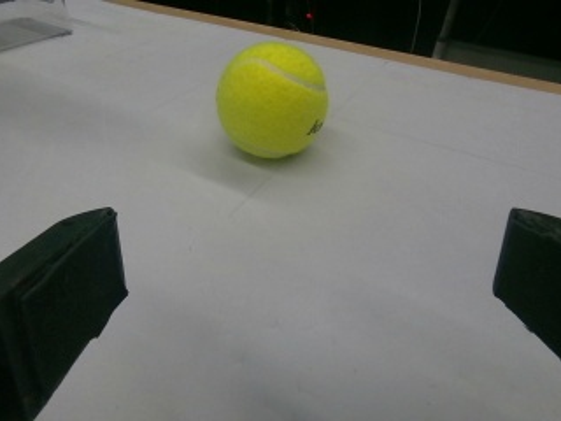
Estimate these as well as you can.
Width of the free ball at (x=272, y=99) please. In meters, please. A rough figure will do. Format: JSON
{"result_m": 0.06}
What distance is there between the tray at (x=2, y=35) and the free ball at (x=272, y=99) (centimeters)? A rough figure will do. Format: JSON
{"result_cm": 34}
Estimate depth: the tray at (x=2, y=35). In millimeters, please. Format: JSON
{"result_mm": 374}
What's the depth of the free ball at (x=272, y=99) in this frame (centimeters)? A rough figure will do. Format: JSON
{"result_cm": 20}
